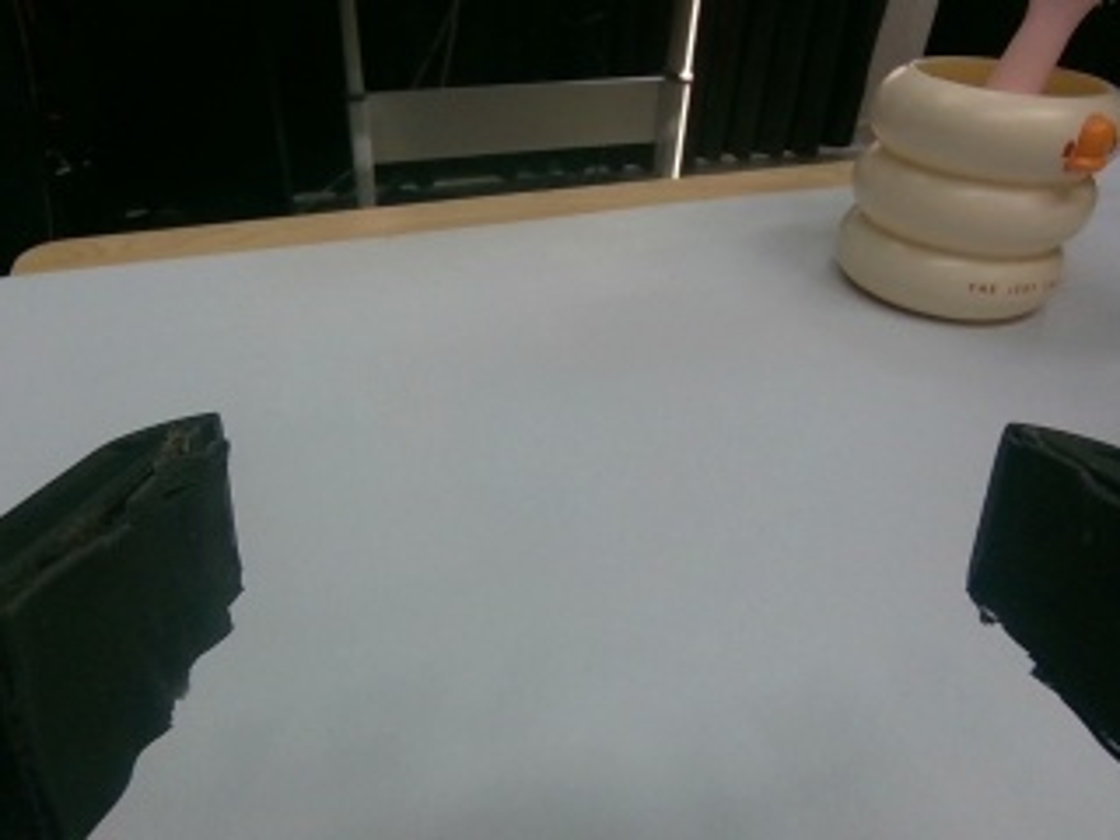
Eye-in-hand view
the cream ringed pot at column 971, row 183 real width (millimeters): 94
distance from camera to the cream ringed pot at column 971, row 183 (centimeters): 31.8
